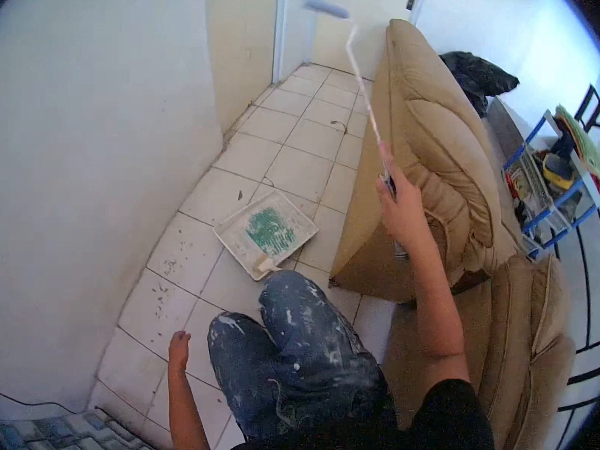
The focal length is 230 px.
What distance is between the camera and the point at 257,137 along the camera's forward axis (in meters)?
1.29

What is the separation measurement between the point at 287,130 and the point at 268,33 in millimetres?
782

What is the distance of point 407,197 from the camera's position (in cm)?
30.7

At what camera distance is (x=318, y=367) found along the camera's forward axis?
0.43 meters

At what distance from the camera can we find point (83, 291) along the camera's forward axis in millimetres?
595

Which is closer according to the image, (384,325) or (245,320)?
(245,320)

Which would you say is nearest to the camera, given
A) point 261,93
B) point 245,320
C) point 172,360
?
point 172,360

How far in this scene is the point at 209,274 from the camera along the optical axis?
870 mm

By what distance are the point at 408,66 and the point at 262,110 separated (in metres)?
1.16

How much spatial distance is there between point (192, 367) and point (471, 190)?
100.8 cm

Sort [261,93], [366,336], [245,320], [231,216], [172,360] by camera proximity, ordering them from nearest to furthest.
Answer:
[172,360], [245,320], [366,336], [231,216], [261,93]

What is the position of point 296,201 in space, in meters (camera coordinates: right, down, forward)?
(-0.015, -0.110, 1.075)

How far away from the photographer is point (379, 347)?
2.814ft

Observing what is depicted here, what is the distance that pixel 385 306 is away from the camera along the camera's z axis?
35.98 inches

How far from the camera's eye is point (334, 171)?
3.970ft

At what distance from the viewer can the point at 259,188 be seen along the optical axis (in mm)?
1093

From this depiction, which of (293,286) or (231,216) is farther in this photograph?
(231,216)

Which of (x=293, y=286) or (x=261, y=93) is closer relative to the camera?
(x=293, y=286)

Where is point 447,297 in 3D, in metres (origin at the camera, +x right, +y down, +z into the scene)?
(0.231, 0.112, 0.295)

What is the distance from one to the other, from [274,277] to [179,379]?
0.36 m

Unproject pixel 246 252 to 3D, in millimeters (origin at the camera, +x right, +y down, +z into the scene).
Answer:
(-212, 109, 911)

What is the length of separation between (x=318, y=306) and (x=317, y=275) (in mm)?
431

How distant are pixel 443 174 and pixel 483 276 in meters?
0.38
